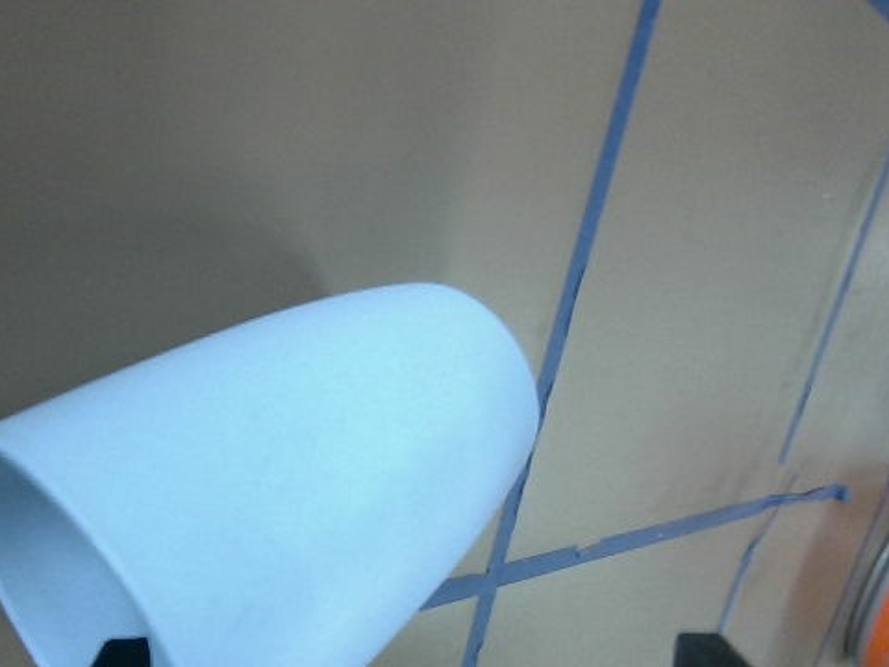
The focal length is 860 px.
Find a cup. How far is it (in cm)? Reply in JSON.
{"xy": [295, 556], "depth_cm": 14.3}
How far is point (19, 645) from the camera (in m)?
0.18
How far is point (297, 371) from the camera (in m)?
0.16
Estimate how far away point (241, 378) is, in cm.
15.6
